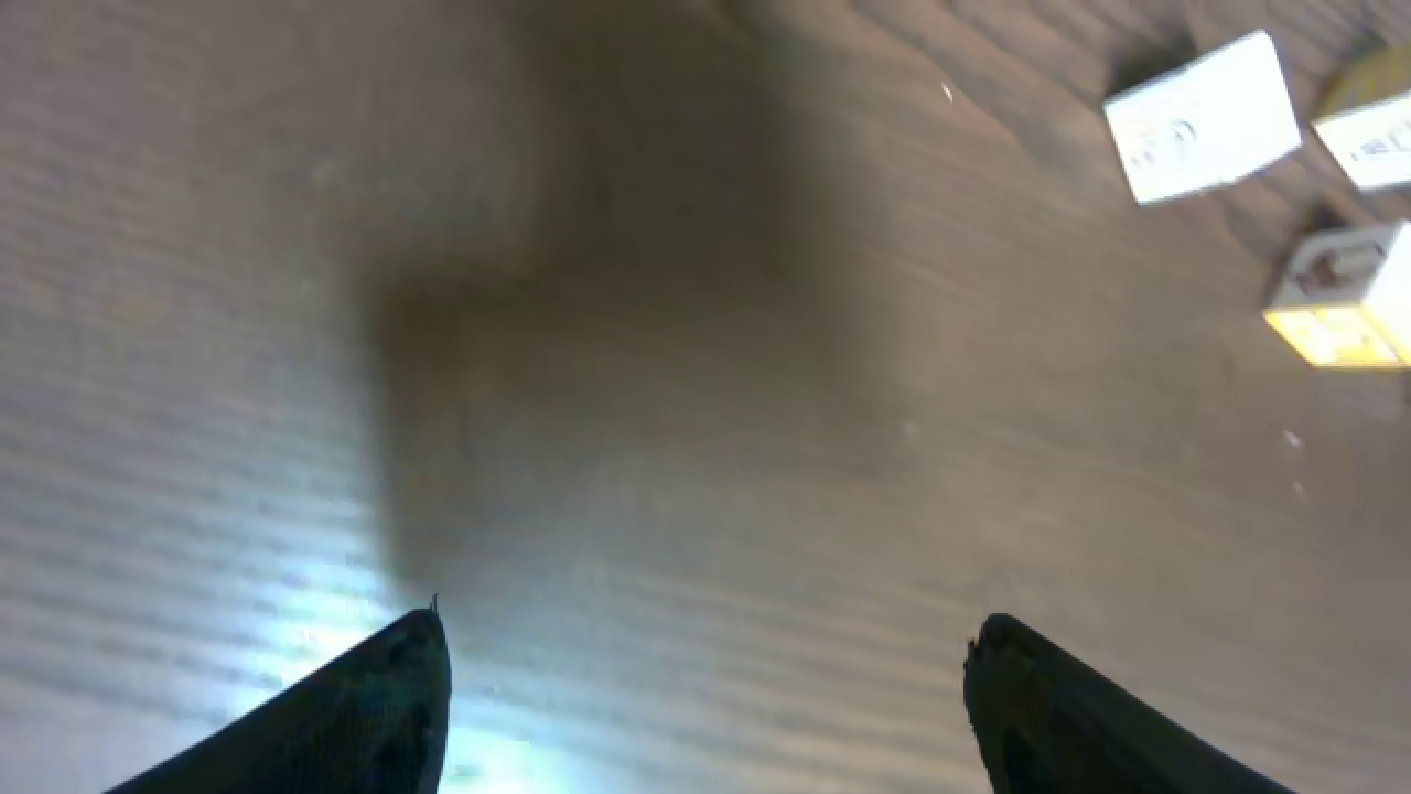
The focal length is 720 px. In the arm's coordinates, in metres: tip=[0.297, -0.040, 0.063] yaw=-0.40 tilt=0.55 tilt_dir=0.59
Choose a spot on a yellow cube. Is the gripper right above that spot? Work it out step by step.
Yellow cube: at (1339, 307)
Where the gripper would land: (603, 542)
Error right in the picture ≈ 0.210 m
Error up in the picture ≈ 0.061 m
Picture right, in the arm's axes = (cos(yaw), sin(yaw)) = (cos(-0.40), sin(-0.40)) = (0.921, -0.389)
Picture up, in the arm's axes = (-sin(yaw), cos(yaw)) = (0.389, 0.921)
Move = error right × picture right + error up × picture up = 0.210 × (0.921, -0.389) + 0.061 × (0.389, 0.921) = (0.217, -0.026) m
Target = tip + move = (0.297, -0.040) + (0.217, -0.026) = (0.514, -0.066) m
Length of the move = √(0.217² + (-0.026)²) = 0.219 m
Lined up (within 0.02 m)? 0.219 ≥ 0.02, so no
